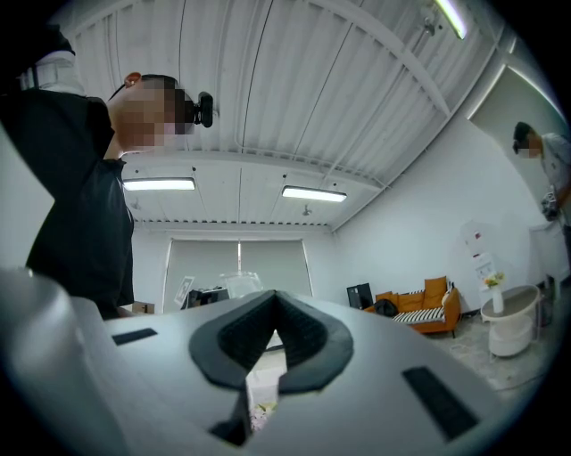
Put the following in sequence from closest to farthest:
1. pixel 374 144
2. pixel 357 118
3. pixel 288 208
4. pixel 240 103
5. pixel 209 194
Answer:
pixel 240 103 < pixel 357 118 < pixel 374 144 < pixel 209 194 < pixel 288 208

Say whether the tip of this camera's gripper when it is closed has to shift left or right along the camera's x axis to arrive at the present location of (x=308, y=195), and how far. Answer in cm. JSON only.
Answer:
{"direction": "right", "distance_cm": 44.9}

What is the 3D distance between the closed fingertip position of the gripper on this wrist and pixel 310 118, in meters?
1.869

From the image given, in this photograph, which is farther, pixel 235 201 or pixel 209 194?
pixel 235 201

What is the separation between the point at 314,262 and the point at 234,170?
2935mm

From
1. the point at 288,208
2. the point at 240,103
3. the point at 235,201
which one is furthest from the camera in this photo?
the point at 288,208

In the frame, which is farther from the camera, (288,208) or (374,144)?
(288,208)

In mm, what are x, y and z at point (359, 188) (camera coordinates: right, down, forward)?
(1684, -821, 2574)

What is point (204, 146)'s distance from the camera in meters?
1.465

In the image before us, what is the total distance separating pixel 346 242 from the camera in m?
3.492

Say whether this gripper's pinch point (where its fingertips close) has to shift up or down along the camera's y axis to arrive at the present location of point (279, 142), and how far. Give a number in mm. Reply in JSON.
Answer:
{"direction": "up", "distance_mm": 1165}

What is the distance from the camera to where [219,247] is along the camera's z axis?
3.147m

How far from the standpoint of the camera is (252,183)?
7.243ft

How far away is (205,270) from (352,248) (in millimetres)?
3680

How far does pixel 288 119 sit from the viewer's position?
133.8cm

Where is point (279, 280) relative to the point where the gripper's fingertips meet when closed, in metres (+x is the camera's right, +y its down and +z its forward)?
(-0.003, 1.250, 3.043)

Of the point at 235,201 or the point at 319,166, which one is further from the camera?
the point at 235,201

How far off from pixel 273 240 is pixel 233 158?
2.376 meters

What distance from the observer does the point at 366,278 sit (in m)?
2.767

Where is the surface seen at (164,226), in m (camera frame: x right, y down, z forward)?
(-2.809, -0.003, 2.691)

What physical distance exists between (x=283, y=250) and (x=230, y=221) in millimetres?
1546

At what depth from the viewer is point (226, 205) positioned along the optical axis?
2606mm

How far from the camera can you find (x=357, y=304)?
2.493 metres

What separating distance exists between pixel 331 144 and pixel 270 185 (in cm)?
118.1

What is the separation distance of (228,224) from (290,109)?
2.717 metres

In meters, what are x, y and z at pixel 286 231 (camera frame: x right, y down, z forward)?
(0.178, 0.116, 3.560)

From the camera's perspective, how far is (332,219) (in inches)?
146.08
